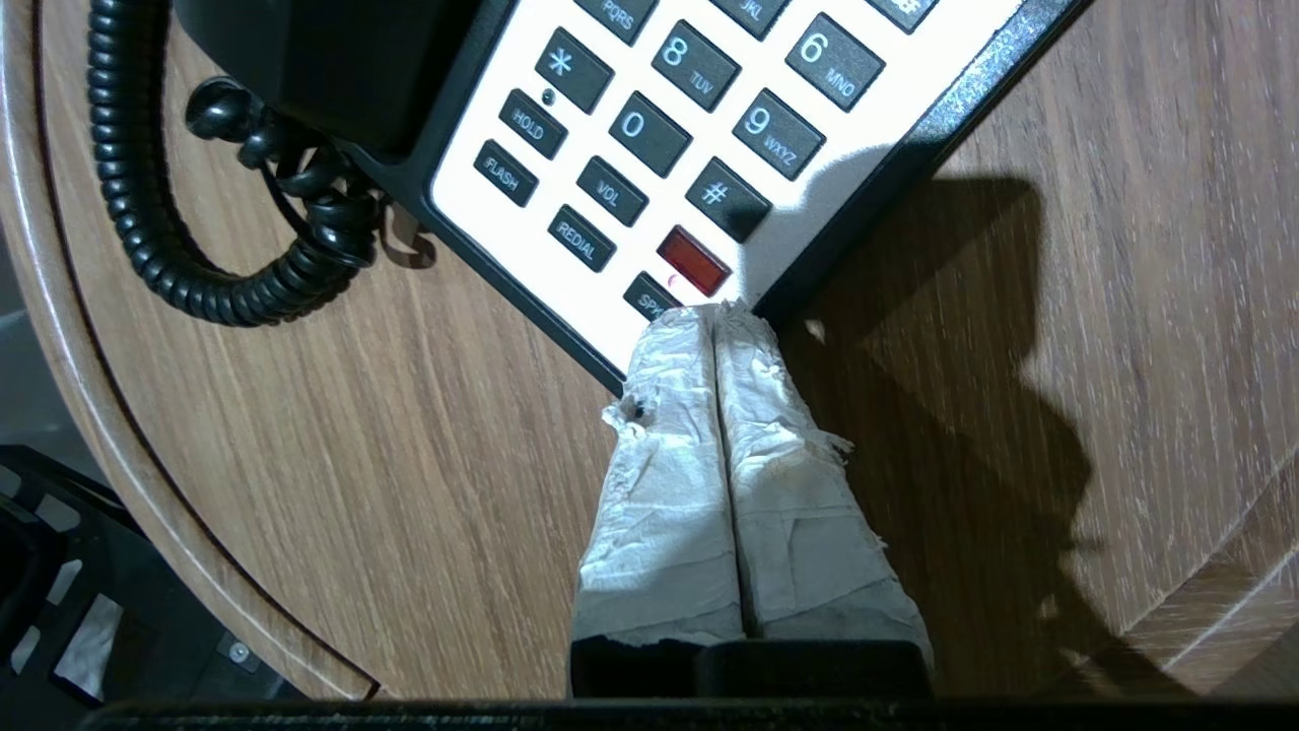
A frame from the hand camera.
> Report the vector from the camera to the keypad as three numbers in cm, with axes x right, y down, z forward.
(3.1, -5.3, 11.1)
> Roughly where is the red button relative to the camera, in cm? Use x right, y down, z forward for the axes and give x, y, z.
(0.6, -2.3, 13.1)
